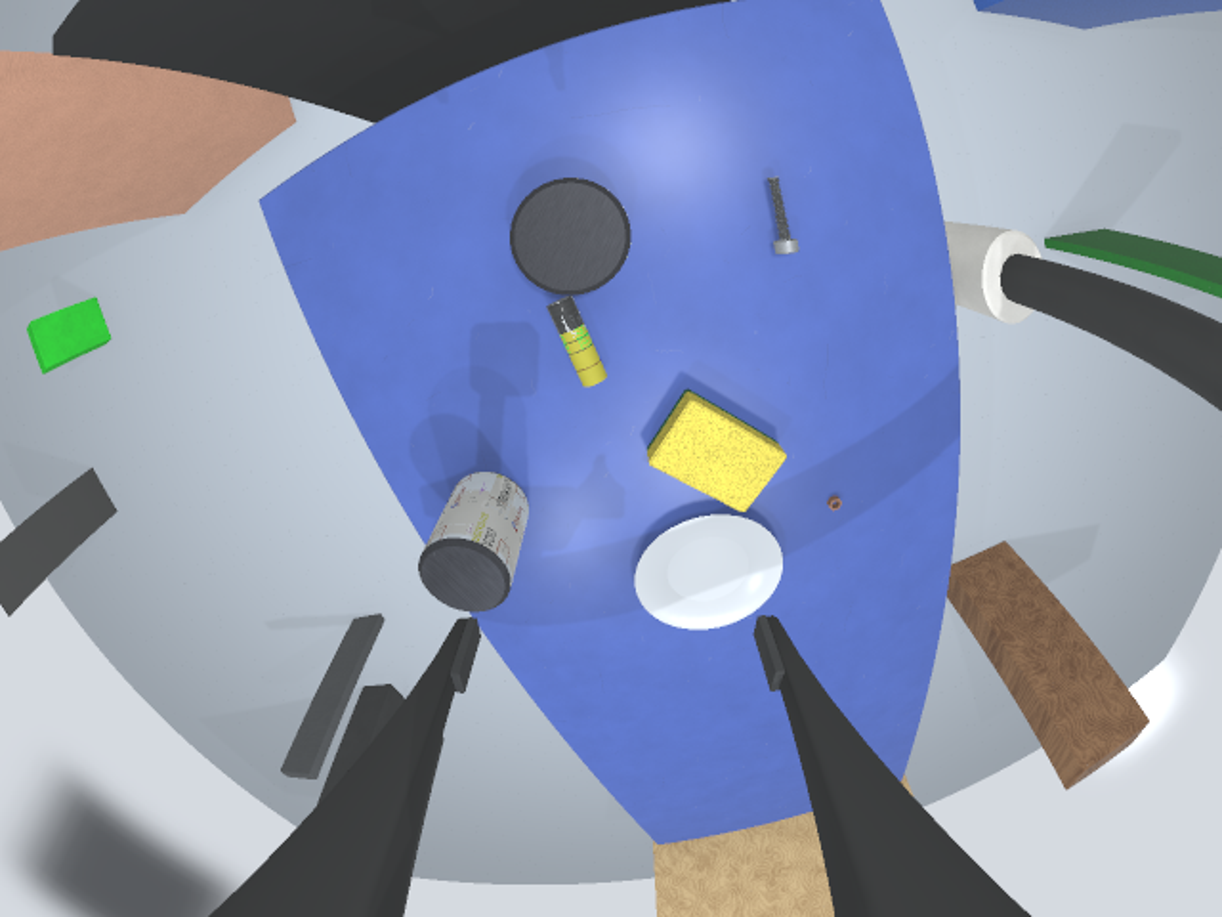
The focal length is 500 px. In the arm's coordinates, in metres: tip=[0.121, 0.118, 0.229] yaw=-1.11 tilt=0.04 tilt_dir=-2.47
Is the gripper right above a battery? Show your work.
Battery: at (577, 341)
Spot straight below the gripper: (611, 339)
Error right in the picture ≈ -0.026 m
Error up in the picture ≈ 0.004 m
Picture right, in the arm's axes = (cos(yaw), sin(yaw)) = (cos(-1.11), sin(-1.11)) = (0.445, -0.896)
Picture up, in the arm's axes = (-sin(yaw), cos(yaw)) = (0.896, 0.445)
Move = error right * picture right + error up * picture up = -0.026 * (0.445, -0.896) + 0.004 * (0.896, 0.445) = (-0.008, 0.025) m
New position = tip + move = (0.121, 0.118) + (-0.008, 0.025) = (0.113, 0.143) m
Length of the move = sqrt((-0.008)^2 + 0.025^2) = 0.026 m
Lined up (within 0.02 m)? 0.026 >= 0.02, so no
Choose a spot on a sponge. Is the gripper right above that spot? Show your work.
Sponge: at (715, 451)
Spot straight below the gripper: (611, 339)
Error right in the picture ≈ 0.082 m
Error up in the picture ≈ -0.087 m
Picture right, in the arm's axes = (cos(yaw), sin(yaw)) = (cos(-1.11), sin(-1.11)) = (0.445, -0.896)
Picture up, in the arm's axes = (-sin(yaw), cos(yaw)) = (0.896, 0.445)
Move = error right * picture right + error up * picture up = 0.082 * (0.445, -0.896) + (-0.087) * (0.896, 0.445) = (-0.041, -0.112) m
New position = tip + move = (0.121, 0.118) + (-0.041, -0.112) = (0.080, 0.006) m
Length of the move = sqrt((-0.041)^2 + (-0.112)^2) = 0.119 m
Lined up (within 0.02 m)? 0.119 >= 0.02, so no
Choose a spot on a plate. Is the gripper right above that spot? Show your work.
Plate: at (709, 572)
Spot straight below the gripper: (611, 339)
Error right in the picture ≈ 0.095 m
Error up in the picture ≈ -0.235 m
Picture right, in the arm's axes = (cos(yaw), sin(yaw)) = (cos(-1.11), sin(-1.11)) = (0.445, -0.896)
Picture up, in the arm's axes = (-sin(yaw), cos(yaw)) = (0.896, 0.445)
Move = error right * picture right + error up * picture up = 0.095 * (0.445, -0.896) + (-0.235) * (0.896, 0.445) = (-0.168, -0.190) m
New position = tip + move = (0.121, 0.118) + (-0.168, -0.190) = (-0.047, -0.072) m
Length of the move = sqrt((-0.168)^2 + (-0.190)^2) = 0.254 m
Lined up (within 0.02 m)? 0.254 >= 0.02, so no
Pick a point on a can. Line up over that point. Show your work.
Can: at (569, 235)
Spot straight below the gripper: (611, 339)
Error right in the picture ≈ -0.028 m
Error up in the picture ≈ 0.083 m
Picture right, in the arm's axes = (cos(yaw), sin(yaw)) = (cos(-1.11), sin(-1.11)) = (0.445, -0.896)
Picture up, in the arm's axes = (-sin(yaw), cos(yaw)) = (0.896, 0.445)
Move = error right * picture right + error up * picture up = -0.028 * (0.445, -0.896) + 0.083 * (0.896, 0.445) = (0.062, 0.062) m
New position = tip + move = (0.121, 0.118) + (0.062, 0.062) = (0.183, 0.180) m
Length of the move = sqrt(0.062^2 + 0.062^2) = 0.088 m
Lined up to begin with (within 0.02 m)? 0.088 >= 0.02, so no
